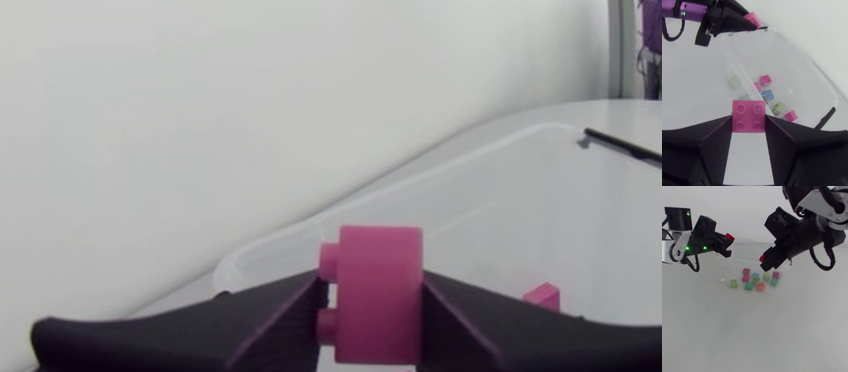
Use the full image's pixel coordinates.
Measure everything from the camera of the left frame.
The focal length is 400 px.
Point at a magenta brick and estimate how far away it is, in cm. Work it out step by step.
Position in the image: (374, 293)
Opposite edges: (367, 362), (370, 226)
Apparent span = √((370 − 367)² + (362 − 226)²) = 136 px
Physical span ≈ 3.4 cm
Depth = focal length × physical span / apparent span = 400 × 3.4 / 136 = 10.0 cm
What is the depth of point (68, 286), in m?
0.386
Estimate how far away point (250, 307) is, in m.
0.066
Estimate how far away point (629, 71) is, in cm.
78.0
